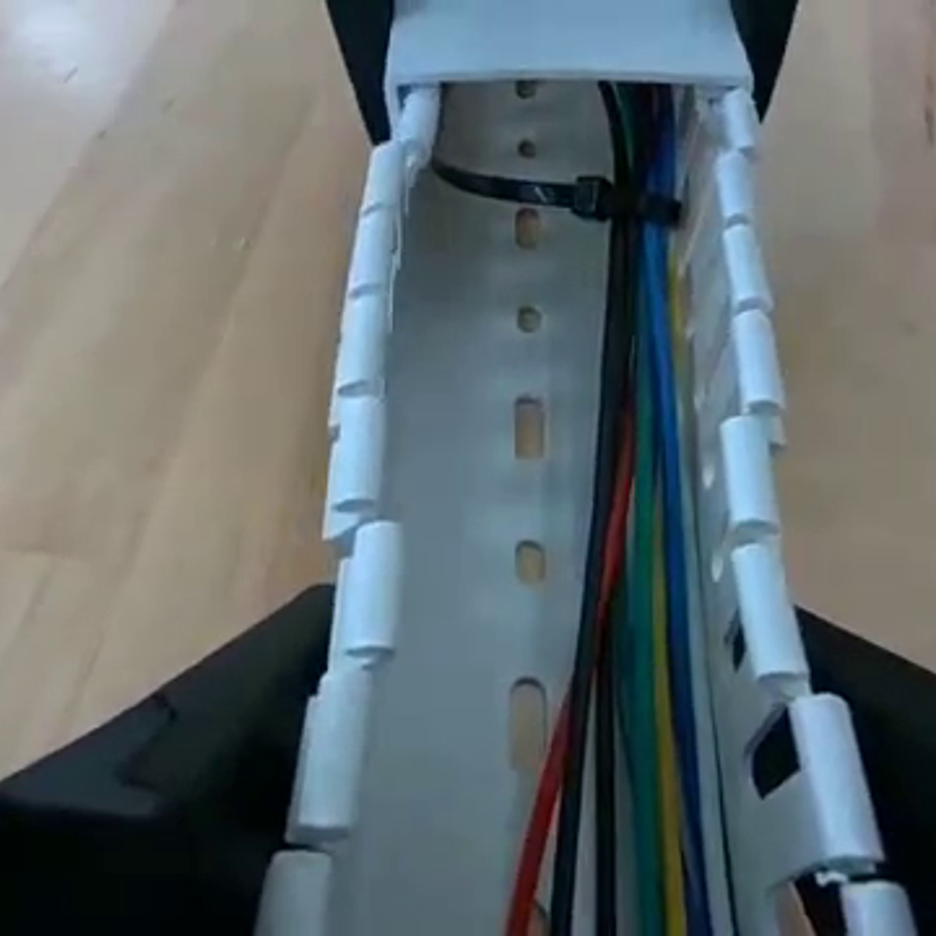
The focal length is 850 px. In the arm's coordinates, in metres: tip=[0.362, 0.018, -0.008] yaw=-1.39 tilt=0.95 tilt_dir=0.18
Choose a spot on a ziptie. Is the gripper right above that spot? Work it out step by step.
Ziptie: pixel (529, 191)
Spot straight below the gripper: (532, 654)
Offset right in the picture: about 0.003 m
Offset up in the picture: about 0.082 m
Picture right, in the arm's axes = (cos(yaw), sin(yaw)) = (cos(-1.39), sin(-1.39)) = (0.180, -0.984)
Picture up, in the arm's axes = (-sin(yaw), cos(yaw)) = (0.984, 0.180)
Move = offset right * picture right + offset up * picture up = 0.003 * (0.180, -0.984) + 0.082 * (0.984, 0.180) = (0.081, 0.012) m
Target = tip + move = (0.362, 0.018) + (0.081, 0.012) = (0.443, 0.030) m
Distance to move = sqrt(0.081^2 + 0.012^2) = 0.082 m
Lined up (within 0.02 m)? 0.082 >= 0.02, so no
